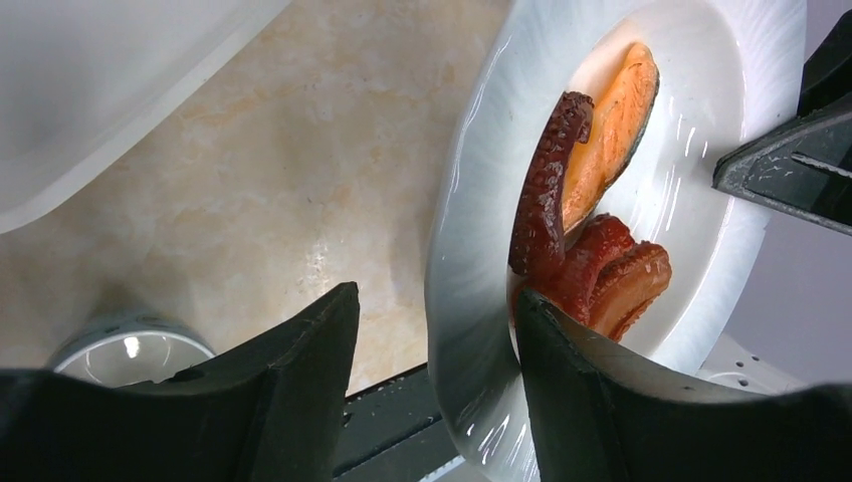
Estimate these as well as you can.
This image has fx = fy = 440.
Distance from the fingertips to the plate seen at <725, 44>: 14.3 cm.
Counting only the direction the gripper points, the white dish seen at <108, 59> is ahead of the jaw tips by 17.0 cm.
